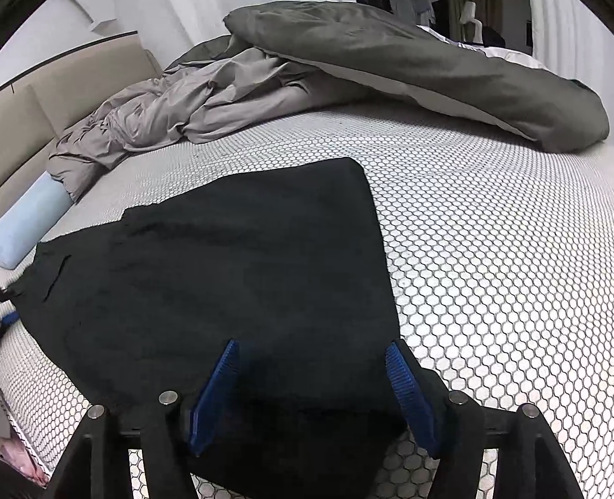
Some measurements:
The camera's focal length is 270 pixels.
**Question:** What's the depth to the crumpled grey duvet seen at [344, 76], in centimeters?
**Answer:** around 41.4 centimeters

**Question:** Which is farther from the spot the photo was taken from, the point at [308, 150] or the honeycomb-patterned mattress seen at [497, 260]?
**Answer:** the point at [308, 150]

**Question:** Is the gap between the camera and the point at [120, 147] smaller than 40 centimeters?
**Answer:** no

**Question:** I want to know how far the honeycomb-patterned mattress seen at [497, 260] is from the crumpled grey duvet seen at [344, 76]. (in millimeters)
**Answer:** around 410 millimeters

